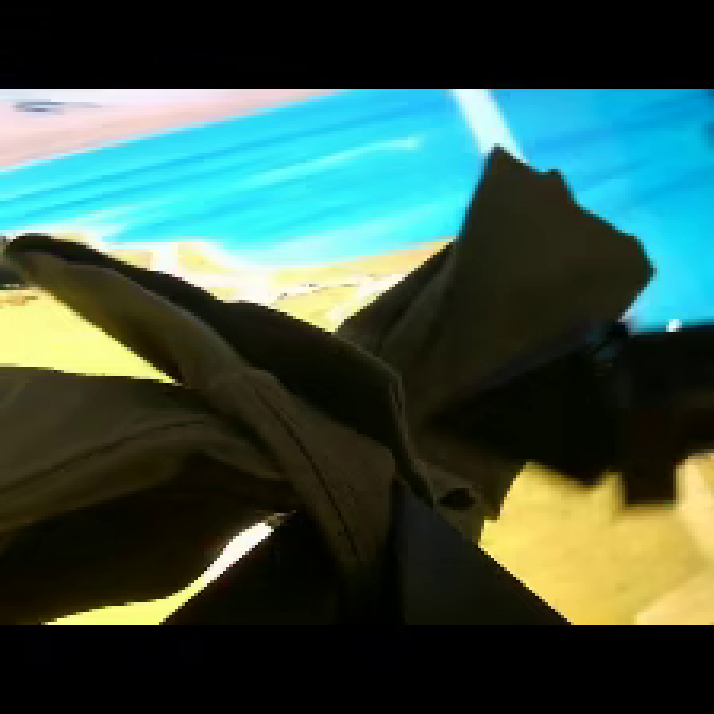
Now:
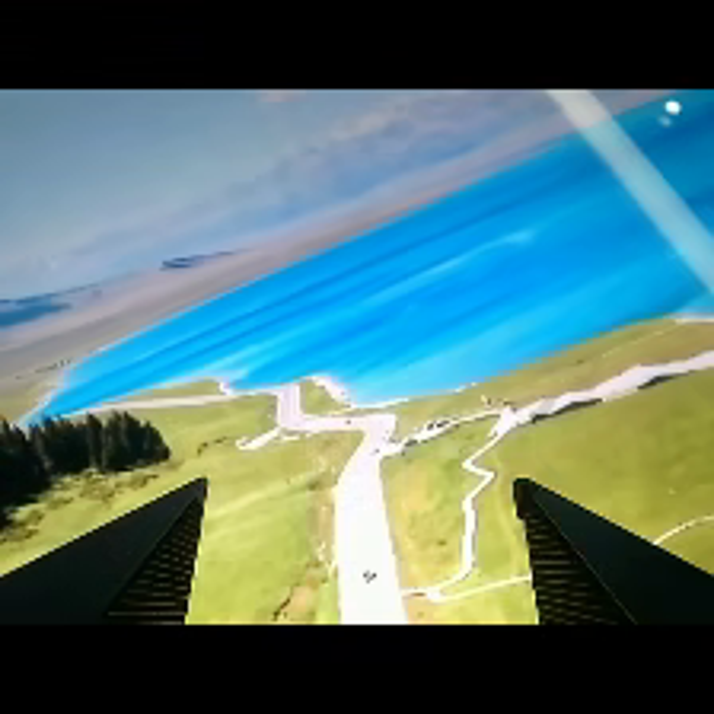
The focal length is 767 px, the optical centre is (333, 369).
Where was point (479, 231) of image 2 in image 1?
[368, 130]
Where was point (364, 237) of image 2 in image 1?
[250, 115]
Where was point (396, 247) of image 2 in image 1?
[282, 131]
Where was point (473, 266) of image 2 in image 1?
[359, 165]
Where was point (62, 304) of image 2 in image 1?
out of view
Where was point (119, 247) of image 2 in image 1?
out of view
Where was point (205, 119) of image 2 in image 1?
out of view
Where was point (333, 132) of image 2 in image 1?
out of view
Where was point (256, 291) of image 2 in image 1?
[126, 153]
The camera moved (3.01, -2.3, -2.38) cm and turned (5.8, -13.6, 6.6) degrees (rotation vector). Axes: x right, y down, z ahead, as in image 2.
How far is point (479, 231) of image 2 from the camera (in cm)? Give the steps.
Same point in image 1: (368, 130)
Lens distortion: small
Corrected for the turn = (368, 130) rotated by (-5.8, 13.6, -6.6) degrees = (528, 193)
Shift in x = 528 − 479 = 49 px
Pixels from centre = 528 − 333 = 195 px
Depth = (focal length × move right − pixels from centre × move ahead) / shift = (767 × 3.01 − 195 × (-2.38)) / 49 = (2308.67 − (-464.1)) / 49 = 2772.77 / 49 = 56.6 cm
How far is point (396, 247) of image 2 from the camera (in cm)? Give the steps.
Same point in image 1: (282, 131)
Lens distortion: small
Corrected for the turn = (282, 131) rotated by (-5.8, 13.6, -6.6) degrees = (442, 209)
Shift in x = 442 − 396 = 46 px
Pixels from centre = 442 − 333 = 109 px
Depth = (focal length × move right − pixels from centre × move ahead) / shift = (767 × 3.01 − 109 × (-2.38)) / 46 = (2308.67 − (-259.42)) / 46 = 2568.09 / 46 = 55.8 cm
